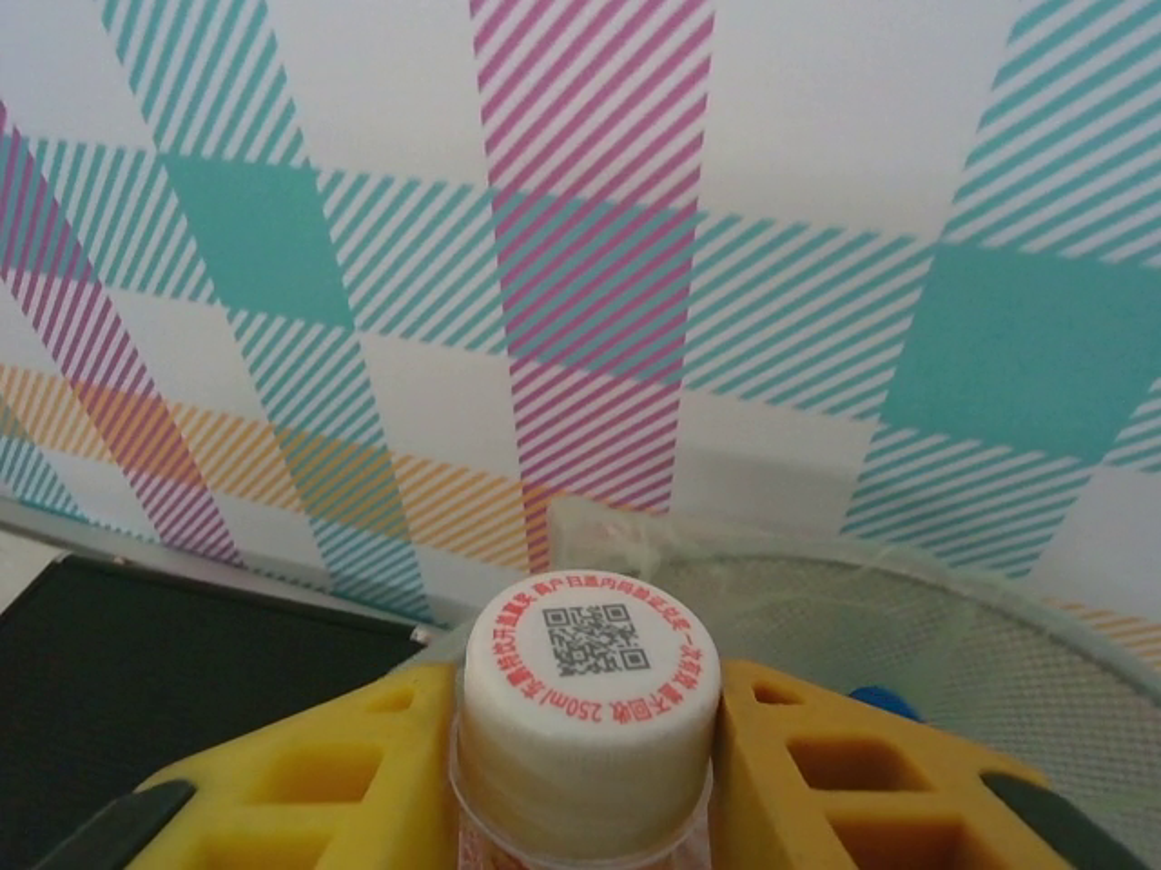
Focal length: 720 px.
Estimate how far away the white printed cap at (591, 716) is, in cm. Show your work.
Actual size ≈ 2.7 cm
Opposite edges: (463, 704), (712, 729)
Size in pixels = √((712 - 463)² + (729 - 704)²) = 250 px
Distance = focal length · actual size / size in pixels = 720 · 2.7 / 250 = 7.8 cm
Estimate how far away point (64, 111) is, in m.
0.34
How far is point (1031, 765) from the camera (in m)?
0.21
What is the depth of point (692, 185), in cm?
26.8
